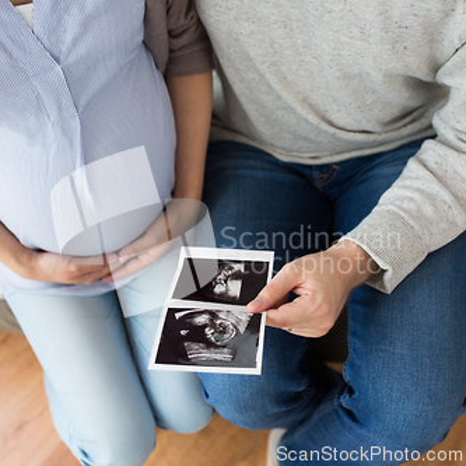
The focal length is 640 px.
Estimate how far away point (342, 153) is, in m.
0.836
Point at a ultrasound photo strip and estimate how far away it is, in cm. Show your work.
Pixel: (213, 312)
Endpoints: (189, 371), (238, 251)
Size in pixels = sqrt((238 - 189)^2 + (371 - 251)^2) = 130 px
Actual size ≈ 13.4 cm
Distance from the camera = focal length * actual size / size in pixels = 640 * 13.4 / 130 = 66.0 cm
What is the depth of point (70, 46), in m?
0.630
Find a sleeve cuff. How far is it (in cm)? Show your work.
Pixel: (389, 246)
Endpoints: (372, 212), (402, 280)
Size in pixels = sqrt((402 - 372)^2 + (280 - 212)^2) = 74 px
Actual size ≈ 7.9 cm
Distance from the camera = focal length * actual size / size in pixels = 640 * 7.9 / 74 = 68.3 cm
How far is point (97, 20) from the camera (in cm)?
63.2
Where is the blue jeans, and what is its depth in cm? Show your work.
Pixel: (382, 326)
Endpoints: (259, 150), (405, 461)
Size in pixels = sqrt((405 - 259)^2 + (461 - 150)^2) = 344 px
Actual size ≈ 39.8 cm
Distance from the camera = focal length * actual size / size in pixels = 640 * 39.8 / 344 = 74.0 cm
